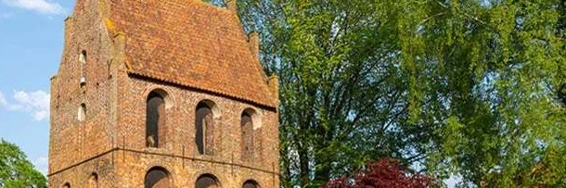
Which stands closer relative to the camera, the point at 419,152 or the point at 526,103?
the point at 526,103

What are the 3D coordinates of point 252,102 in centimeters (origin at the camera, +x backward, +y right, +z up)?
(-2914, -105, -29)

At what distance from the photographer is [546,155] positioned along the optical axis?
19127 millimetres

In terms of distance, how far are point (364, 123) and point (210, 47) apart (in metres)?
7.59

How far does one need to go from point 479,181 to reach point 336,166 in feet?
38.1

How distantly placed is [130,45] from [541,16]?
41.0 feet

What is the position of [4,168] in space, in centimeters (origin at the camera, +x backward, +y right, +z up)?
(-4134, -1384, -367)

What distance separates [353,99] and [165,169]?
1062 cm

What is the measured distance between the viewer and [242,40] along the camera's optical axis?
31325mm

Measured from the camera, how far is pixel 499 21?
67.0 feet

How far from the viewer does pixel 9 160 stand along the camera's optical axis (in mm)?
42045

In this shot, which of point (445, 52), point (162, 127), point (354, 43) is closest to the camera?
point (445, 52)

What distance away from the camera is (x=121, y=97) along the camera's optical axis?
83.1 ft

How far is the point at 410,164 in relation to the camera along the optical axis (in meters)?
33.1

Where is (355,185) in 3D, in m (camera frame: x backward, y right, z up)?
(-16.08, 1.36, -1.73)

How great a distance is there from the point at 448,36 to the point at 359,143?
35.9ft

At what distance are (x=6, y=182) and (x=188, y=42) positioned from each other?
16.9 metres

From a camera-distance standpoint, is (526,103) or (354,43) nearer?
(526,103)

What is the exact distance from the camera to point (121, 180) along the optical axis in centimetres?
2476

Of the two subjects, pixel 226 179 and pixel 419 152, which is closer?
pixel 226 179

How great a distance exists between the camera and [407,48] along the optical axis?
22990 mm

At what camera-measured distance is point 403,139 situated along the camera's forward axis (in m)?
33.3

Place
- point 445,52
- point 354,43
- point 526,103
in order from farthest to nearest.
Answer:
point 354,43
point 445,52
point 526,103
